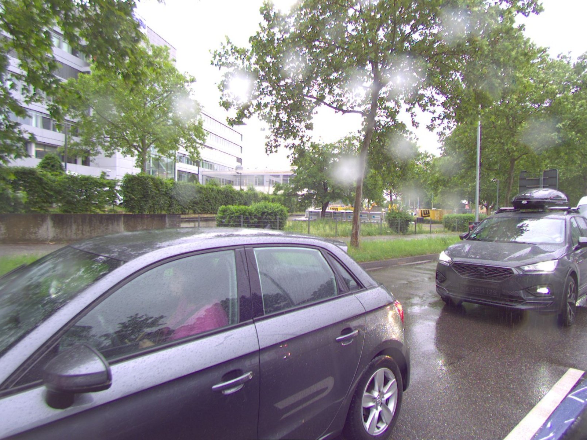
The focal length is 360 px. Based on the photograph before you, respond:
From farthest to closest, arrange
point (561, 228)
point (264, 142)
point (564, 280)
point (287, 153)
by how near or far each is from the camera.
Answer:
point (287, 153) → point (264, 142) → point (561, 228) → point (564, 280)

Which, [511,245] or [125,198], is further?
[125,198]

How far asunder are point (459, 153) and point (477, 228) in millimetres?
18797

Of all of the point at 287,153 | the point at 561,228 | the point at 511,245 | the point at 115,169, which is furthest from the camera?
the point at 115,169

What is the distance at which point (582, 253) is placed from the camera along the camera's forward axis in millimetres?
5599

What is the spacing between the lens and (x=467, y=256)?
5602 millimetres

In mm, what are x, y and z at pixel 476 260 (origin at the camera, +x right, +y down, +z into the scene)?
(2709, 573, 5469)

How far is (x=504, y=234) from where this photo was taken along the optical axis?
24.5ft

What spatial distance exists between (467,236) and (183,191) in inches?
675

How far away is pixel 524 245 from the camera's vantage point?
220 inches

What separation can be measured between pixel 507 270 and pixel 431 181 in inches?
965

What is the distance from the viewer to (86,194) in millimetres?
15833

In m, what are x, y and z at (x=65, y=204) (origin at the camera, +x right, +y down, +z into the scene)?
(-9.79, -0.64, 15.48)

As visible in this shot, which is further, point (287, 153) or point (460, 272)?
point (287, 153)

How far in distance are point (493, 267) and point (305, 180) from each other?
27.9 meters

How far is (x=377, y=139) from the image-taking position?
51.0 feet

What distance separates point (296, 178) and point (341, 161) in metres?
4.67

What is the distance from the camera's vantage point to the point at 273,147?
1420 centimetres

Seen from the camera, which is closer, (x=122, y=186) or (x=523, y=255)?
(x=523, y=255)

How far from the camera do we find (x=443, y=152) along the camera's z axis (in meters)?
25.3

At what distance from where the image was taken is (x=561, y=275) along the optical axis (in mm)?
5002

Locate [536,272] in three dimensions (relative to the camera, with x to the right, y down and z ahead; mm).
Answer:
(3303, 691, 5017)

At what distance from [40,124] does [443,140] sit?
158ft
